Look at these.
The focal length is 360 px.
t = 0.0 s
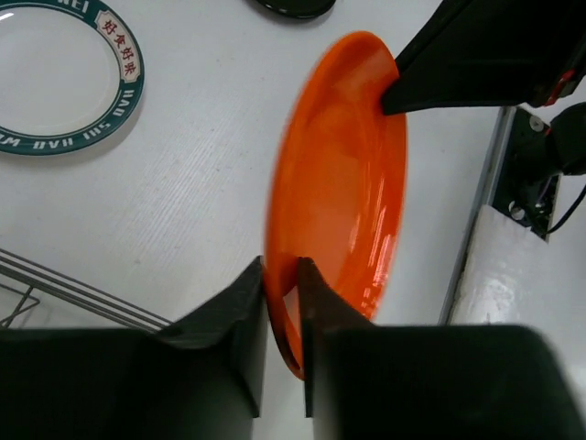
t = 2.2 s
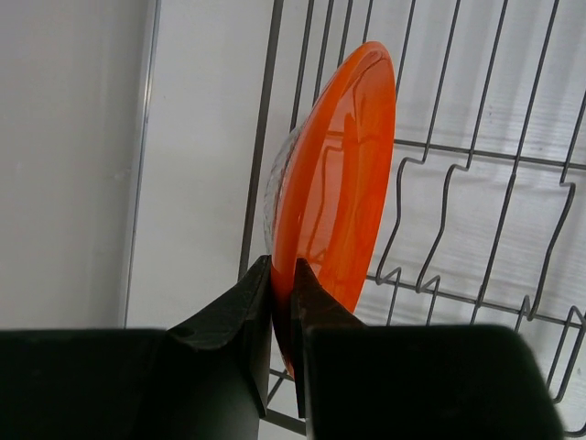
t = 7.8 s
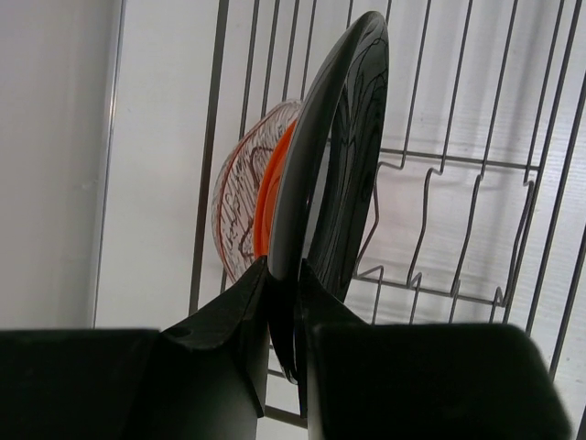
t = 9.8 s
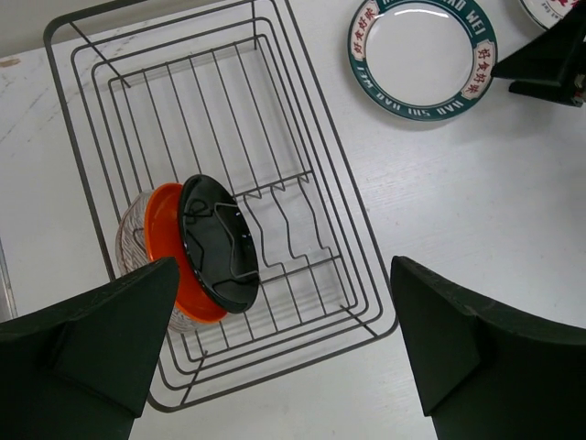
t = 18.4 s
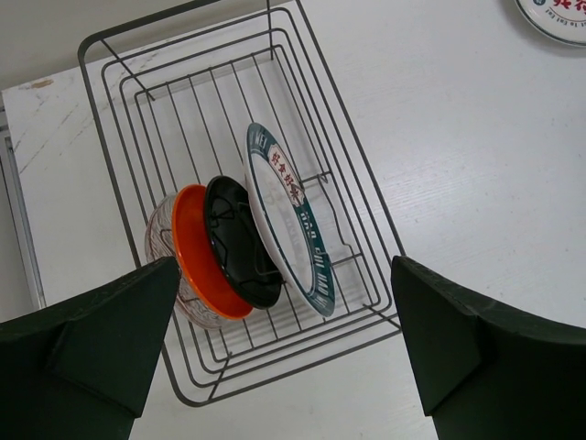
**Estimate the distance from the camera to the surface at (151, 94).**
~0.494 m

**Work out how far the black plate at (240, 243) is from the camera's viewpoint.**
~0.365 m

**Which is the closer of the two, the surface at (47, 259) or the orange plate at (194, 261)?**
The orange plate at (194, 261)

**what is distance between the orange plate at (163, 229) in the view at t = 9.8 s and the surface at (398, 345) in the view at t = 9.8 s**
~0.313 m

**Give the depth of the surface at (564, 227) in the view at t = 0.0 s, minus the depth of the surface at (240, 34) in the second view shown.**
0.256 m

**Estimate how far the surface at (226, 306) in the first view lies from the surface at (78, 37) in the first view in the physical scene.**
~0.434 m

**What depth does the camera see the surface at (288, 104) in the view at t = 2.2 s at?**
~0.312 m

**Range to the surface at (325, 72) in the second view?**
~0.298 m

